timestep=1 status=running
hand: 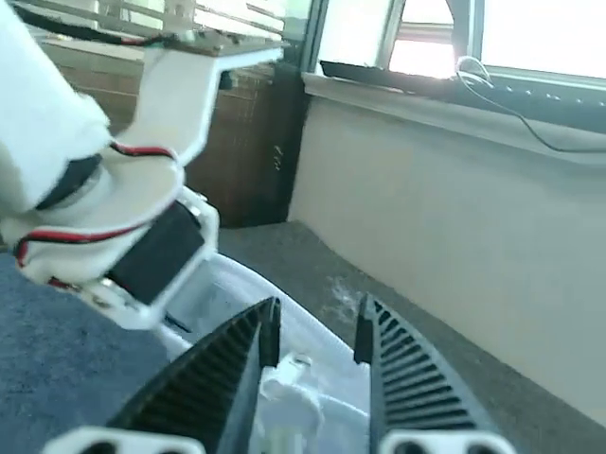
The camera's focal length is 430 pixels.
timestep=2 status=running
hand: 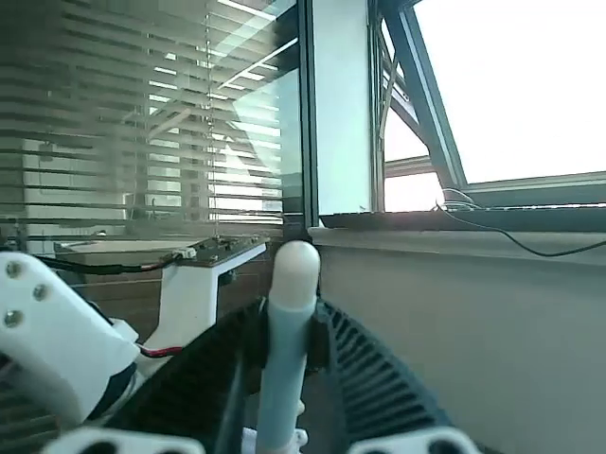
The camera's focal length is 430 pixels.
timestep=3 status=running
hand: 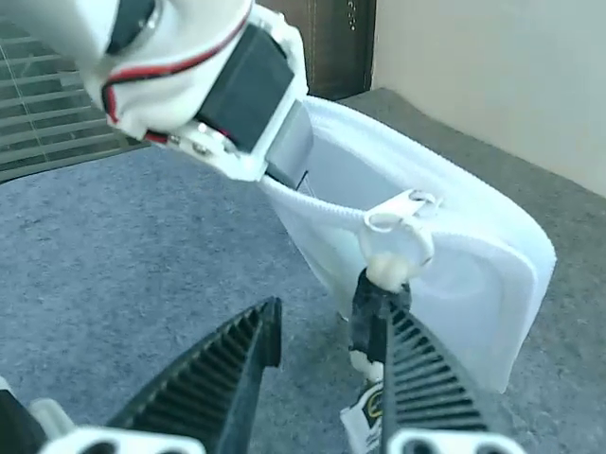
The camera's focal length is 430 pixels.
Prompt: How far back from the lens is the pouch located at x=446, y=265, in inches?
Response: 5.8 in

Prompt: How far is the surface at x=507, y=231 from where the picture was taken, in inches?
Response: 5.1 in

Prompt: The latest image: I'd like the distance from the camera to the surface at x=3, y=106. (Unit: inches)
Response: 23.2 in

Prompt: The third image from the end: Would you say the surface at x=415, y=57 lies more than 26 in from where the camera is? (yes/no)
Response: yes

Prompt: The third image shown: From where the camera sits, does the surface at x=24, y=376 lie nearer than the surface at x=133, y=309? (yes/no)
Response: yes

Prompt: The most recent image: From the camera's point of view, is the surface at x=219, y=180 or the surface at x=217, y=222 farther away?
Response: the surface at x=219, y=180

